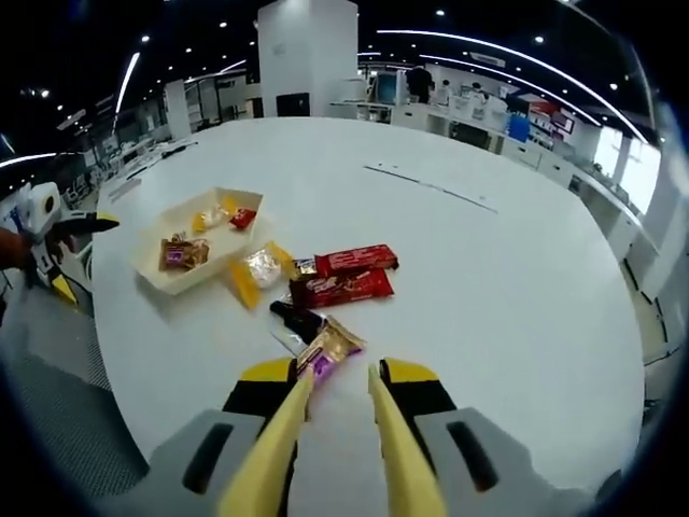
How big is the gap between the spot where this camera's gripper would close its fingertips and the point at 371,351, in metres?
0.056

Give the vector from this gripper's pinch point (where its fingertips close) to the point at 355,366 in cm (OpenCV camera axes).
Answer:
(0.1, 2.9, 4.1)

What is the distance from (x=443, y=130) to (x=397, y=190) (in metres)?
2.678

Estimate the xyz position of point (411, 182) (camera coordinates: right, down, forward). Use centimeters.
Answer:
(14.1, -15.7, 41.6)

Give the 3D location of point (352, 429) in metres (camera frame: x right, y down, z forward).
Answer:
(0.009, 0.120, 0.131)

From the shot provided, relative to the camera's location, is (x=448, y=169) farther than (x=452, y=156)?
No

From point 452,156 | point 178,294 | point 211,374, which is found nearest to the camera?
point 211,374

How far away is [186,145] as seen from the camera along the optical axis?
901 mm

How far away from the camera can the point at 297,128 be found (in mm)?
843

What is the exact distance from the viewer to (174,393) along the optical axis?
136mm

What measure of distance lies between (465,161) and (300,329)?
2.188 ft

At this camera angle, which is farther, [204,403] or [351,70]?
[351,70]

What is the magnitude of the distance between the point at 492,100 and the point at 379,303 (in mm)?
2446

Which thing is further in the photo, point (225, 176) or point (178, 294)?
point (225, 176)

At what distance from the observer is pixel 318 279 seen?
8.64 inches

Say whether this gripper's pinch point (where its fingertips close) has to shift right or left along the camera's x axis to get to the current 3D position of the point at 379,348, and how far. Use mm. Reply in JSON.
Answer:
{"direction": "right", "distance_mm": 21}

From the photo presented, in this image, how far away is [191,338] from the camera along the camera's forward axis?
0.179m

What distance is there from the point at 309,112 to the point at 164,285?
2.942 meters

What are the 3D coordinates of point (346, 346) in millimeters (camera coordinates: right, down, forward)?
(4, 65, 167)

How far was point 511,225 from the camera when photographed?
317 millimetres

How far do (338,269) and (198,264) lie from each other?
166 millimetres

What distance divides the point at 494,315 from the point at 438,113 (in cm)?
228.5

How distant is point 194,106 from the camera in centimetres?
403.0

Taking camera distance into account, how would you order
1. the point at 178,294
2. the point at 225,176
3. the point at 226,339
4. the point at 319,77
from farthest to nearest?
the point at 319,77
the point at 225,176
the point at 178,294
the point at 226,339

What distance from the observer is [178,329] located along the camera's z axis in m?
0.186

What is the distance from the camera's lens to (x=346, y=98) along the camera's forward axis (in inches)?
86.86

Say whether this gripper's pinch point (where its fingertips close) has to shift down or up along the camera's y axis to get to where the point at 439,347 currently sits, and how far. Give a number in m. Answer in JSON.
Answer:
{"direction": "down", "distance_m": 0.020}
